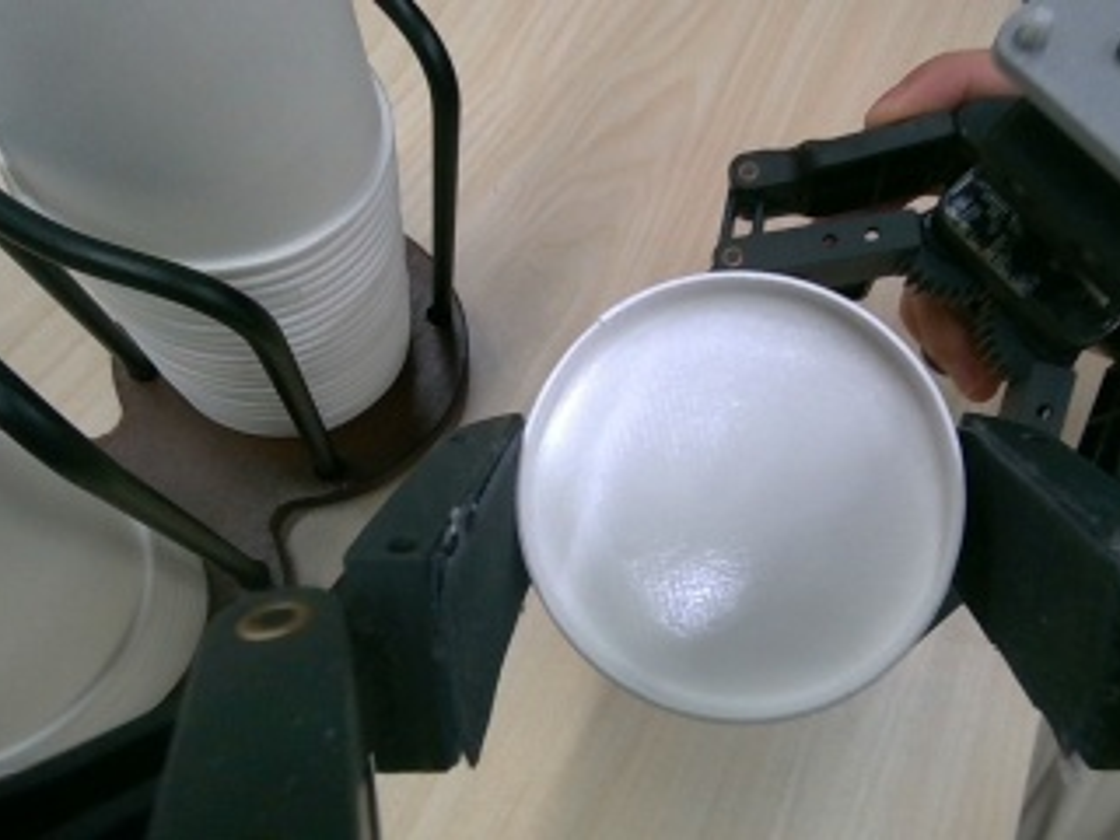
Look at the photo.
Would the uppermost cup at <190, 148> need a longer hook than the white paper cup at <743, 463> to pull it in to the camera?
yes
Knock the uppermost cup at <190, 148> into the white paper cup at <743, 463>: which way does the white paper cup at <743, 463> go on camera, left or right?
right
After turning this image 90 degrees to the right, is the white paper cup at <743, 463> in the bottom or top half?
bottom
